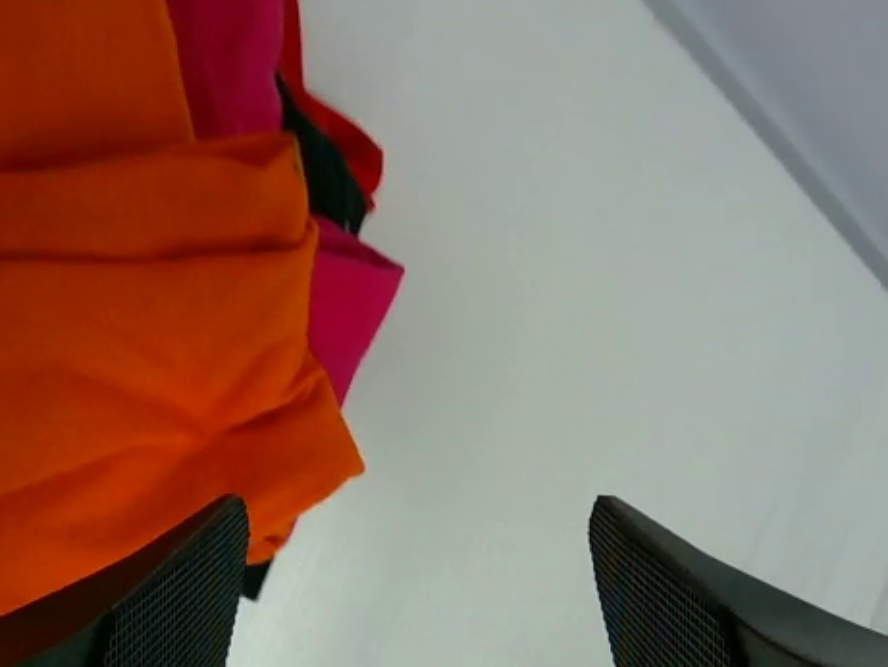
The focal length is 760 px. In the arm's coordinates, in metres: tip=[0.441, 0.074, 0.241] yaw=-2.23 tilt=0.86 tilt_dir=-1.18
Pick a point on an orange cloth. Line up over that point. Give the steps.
Orange cloth: pixel (60, 347)
Going straight down, the gripper lands at: (244, 432)
Offset right in the picture: about -0.052 m
Offset up in the picture: about 0.030 m
Picture right, in the arm's axes = (cos(yaw), sin(yaw)) = (cos(-2.23), sin(-2.23)) = (-0.612, -0.790)
Picture up, in the arm's axes = (-sin(yaw), cos(yaw)) = (0.790, -0.612)
Move = offset right * picture right + offset up * picture up = -0.052 * (-0.612, -0.790) + 0.030 * (0.790, -0.612) = (0.056, 0.023) m
Target = tip + move = (0.441, 0.074) + (0.056, 0.023) = (0.497, 0.097) m
Length of the move = sqrt(0.056^2 + 0.023^2) = 0.061 m
Lined up already (within 0.02 m)? 0.061 >= 0.02, so no
